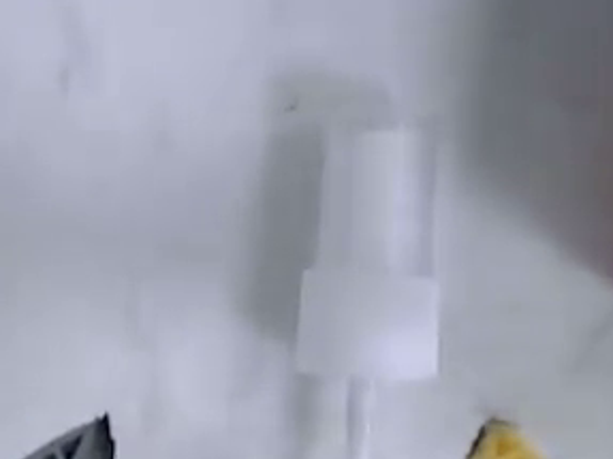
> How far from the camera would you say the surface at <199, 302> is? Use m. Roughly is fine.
0.16 m
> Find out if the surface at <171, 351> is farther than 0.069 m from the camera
yes
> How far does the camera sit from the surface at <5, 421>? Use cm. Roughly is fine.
16 cm
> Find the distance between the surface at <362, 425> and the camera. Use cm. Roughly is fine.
16 cm
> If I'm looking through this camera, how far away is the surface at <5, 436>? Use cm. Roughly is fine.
16 cm
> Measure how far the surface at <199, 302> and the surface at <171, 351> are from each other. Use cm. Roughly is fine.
1 cm
